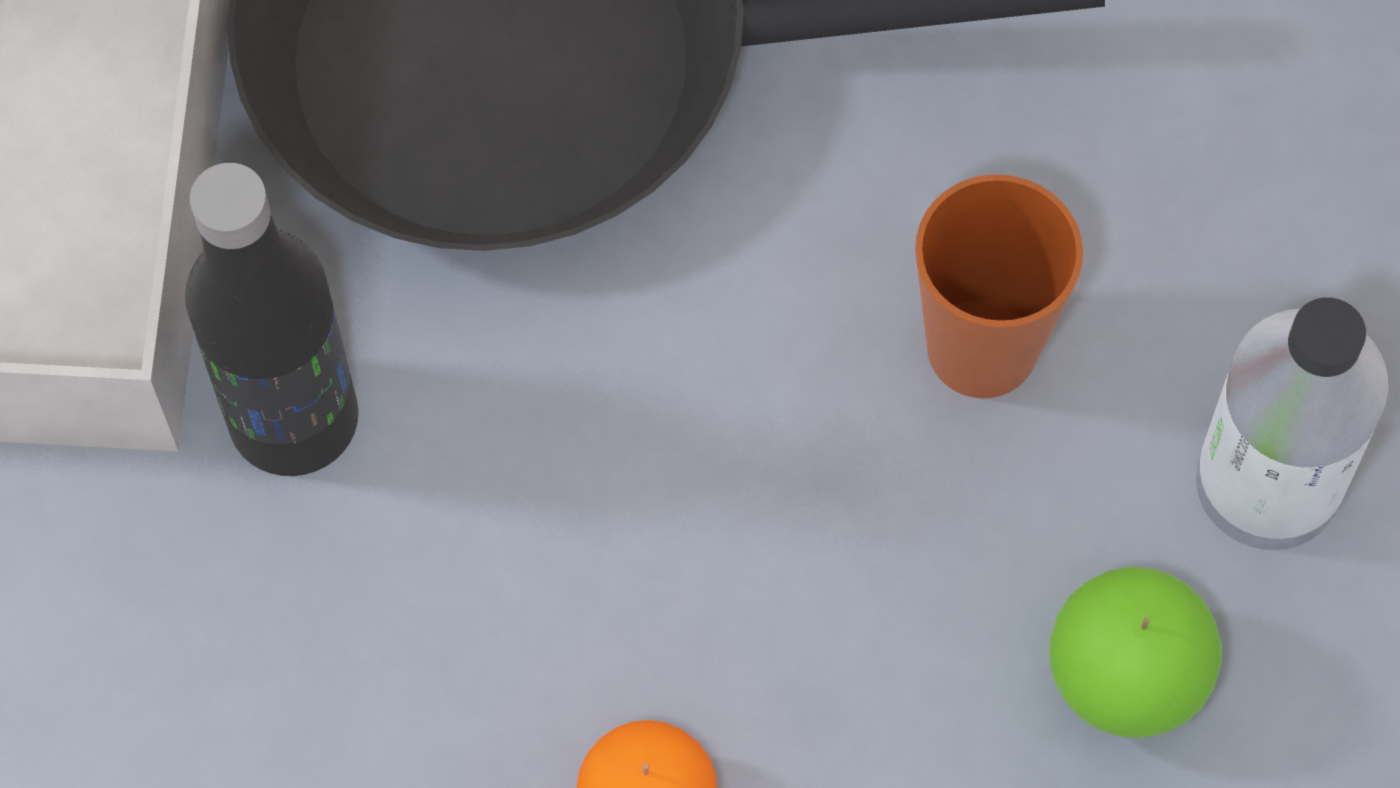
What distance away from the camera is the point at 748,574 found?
62.24 inches

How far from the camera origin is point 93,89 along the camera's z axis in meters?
1.672

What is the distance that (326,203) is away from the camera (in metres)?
1.602

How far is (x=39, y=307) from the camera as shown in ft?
5.345

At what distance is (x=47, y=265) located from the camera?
163.7cm

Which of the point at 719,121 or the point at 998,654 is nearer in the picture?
the point at 998,654

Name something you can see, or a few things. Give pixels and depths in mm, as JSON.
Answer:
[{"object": "cup", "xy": [994, 275], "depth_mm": 1607}]

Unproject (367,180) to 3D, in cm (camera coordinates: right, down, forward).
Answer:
(-15.6, -10.0, 165.2)

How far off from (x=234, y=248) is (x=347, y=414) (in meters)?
0.189

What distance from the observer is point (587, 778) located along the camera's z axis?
4.917ft

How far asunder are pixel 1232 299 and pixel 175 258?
1.588 feet

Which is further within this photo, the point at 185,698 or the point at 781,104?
the point at 781,104

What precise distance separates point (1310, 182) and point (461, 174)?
0.398 meters

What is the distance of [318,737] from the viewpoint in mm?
1553

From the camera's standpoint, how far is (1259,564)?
5.188 ft

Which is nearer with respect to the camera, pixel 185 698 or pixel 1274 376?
pixel 1274 376

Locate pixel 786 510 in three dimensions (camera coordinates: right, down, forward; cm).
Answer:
(3.9, 5.3, 159.2)

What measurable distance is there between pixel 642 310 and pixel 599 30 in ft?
0.478
